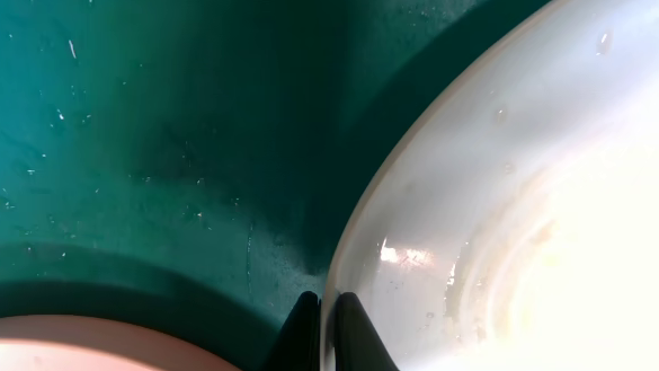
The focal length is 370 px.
> I want to know how far the surface at (559, 223) is from the camera.
Somewhere near 10.3 centimetres.
> Of the surface at (523, 352) and the surface at (444, 100), which has the smaller depth?
The surface at (444, 100) is nearer.
> How far from the camera would you say the surface at (426, 302) is?
11.1 centimetres or so.
